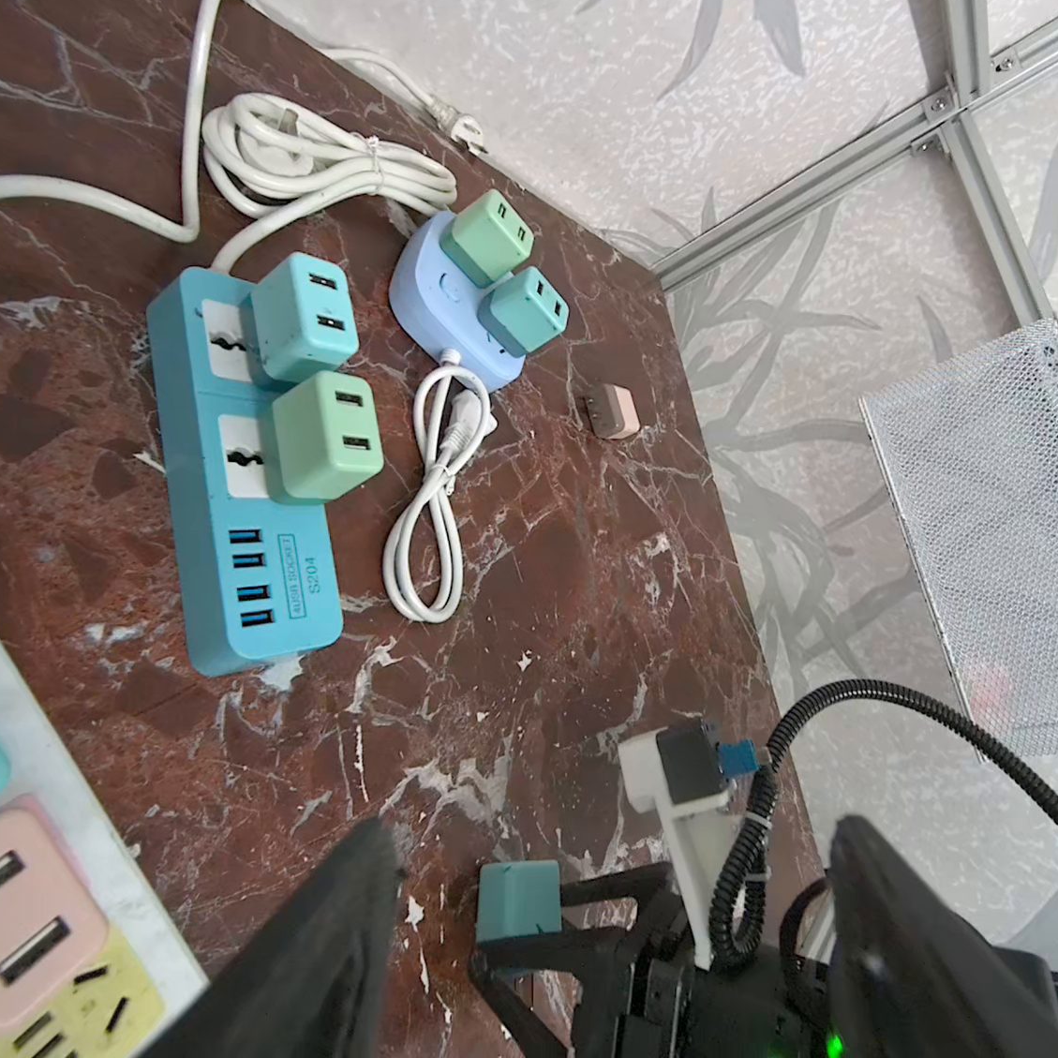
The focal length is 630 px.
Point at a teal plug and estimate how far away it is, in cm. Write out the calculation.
Position in the image: (520, 310)
Opposite edges: (495, 337), (553, 289)
Apparent size = √((553 - 495)² + (337 - 289)²) = 75 px
True size ≈ 5.0 cm
Distance from the camera = focal length · true size / apparent size = 630 · 5.0 / 75 = 42.0 cm
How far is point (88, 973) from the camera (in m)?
0.182
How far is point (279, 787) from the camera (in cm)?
26.7
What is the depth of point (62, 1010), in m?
0.175
